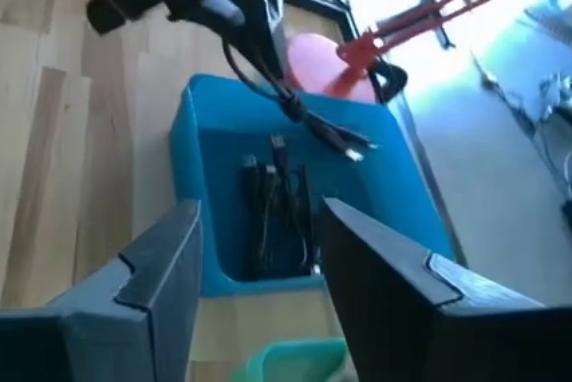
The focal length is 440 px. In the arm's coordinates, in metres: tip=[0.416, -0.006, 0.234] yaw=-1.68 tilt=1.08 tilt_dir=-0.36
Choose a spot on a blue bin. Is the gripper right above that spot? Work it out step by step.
Blue bin: at (227, 122)
Spot straight below the gripper: (89, 378)
Gap right in the image: about 0.092 m
Gap up in the image: about 0.240 m
Image right, in the arm's axes = (cos(yaw), sin(yaw)) = (cos(-1.68), sin(-1.68)) = (-0.109, -0.994)
Image up, in the arm's axes = (-sin(yaw), cos(yaw)) = (0.994, -0.109)
Move = gap right * image right + gap up * image up = 0.092 * (-0.109, -0.994) + 0.240 * (0.994, -0.109) = (0.229, -0.118) m
Target = tip + move = (0.416, -0.006) + (0.229, -0.118) = (0.645, -0.124) m
Distance to move = sqrt(0.229^2 + (-0.118)^2) = 0.258 m
Lined up (within 0.02 m)? 0.258 >= 0.02, so no
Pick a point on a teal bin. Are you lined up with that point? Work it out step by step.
Teal bin: at (302, 357)
Spot straight below the gripper: (89, 378)
Gap right in the image: about 0.137 m
Gap up in the image: about 0.016 m
Image right, in the arm's axes = (cos(yaw), sin(yaw)) = (cos(-1.68), sin(-1.68)) = (-0.109, -0.994)
Image up, in the arm's axes = (-sin(yaw), cos(yaw)) = (0.994, -0.109)
Move = gap right * image right + gap up * image up = 0.137 * (-0.109, -0.994) + 0.016 * (0.994, -0.109) = (0.001, -0.138) m
Target = tip + move = (0.416, -0.006) + (0.001, -0.138) = (0.417, -0.144) m
Distance to move = sqrt(0.001^2 + (-0.138)^2) = 0.138 m
Lined up (within 0.02 m)? 0.138 >= 0.02, so no
